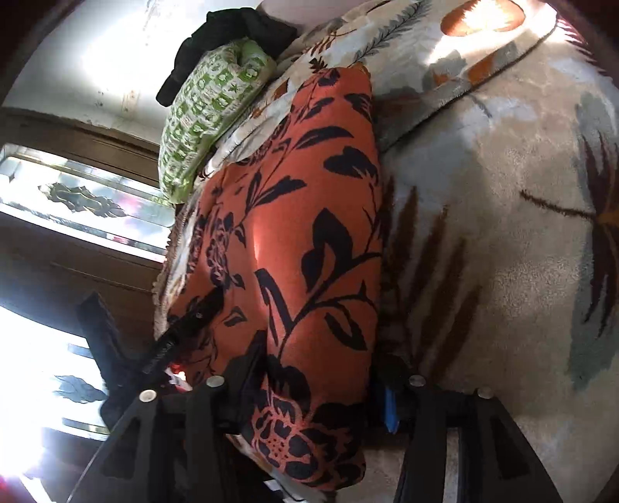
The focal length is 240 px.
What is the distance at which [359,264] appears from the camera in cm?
9.2

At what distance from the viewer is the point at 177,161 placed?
50.5cm

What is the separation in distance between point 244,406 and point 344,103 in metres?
0.16

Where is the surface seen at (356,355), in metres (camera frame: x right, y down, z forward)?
(0.016, 0.032, 0.086)

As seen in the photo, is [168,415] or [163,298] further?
[163,298]

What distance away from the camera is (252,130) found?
374 mm

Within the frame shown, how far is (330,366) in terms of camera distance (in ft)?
0.27

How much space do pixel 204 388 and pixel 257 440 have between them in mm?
47

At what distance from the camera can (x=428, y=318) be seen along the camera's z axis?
0.10 metres

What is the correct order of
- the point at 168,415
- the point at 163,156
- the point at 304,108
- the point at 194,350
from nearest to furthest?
1. the point at 168,415
2. the point at 304,108
3. the point at 194,350
4. the point at 163,156

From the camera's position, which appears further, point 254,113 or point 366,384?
point 254,113

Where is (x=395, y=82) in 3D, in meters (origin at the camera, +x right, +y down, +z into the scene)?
(0.075, -0.175, 0.156)

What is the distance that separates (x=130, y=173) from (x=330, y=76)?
3.972 ft

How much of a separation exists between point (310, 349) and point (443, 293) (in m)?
0.07

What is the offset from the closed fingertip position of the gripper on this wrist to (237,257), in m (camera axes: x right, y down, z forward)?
(-0.052, -0.047, 0.024)

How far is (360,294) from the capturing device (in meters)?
0.09

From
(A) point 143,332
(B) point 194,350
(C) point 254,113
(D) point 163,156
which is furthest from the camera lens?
(A) point 143,332

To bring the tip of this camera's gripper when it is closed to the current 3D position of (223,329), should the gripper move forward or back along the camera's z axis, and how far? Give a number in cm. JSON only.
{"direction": "forward", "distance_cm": 2.7}

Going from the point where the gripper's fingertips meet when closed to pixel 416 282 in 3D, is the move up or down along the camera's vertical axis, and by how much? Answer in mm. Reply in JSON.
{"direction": "up", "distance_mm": 31}

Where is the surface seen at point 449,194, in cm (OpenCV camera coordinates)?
(7.3, -4.2, 10.8)

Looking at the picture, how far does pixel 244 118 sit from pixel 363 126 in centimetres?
48.5

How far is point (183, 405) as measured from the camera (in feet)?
0.22

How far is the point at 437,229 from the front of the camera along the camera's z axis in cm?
11.0

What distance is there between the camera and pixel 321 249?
0.09m

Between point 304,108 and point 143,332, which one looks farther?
point 143,332

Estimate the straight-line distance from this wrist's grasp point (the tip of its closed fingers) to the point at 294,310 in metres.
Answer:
0.05

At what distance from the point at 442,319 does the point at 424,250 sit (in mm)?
36
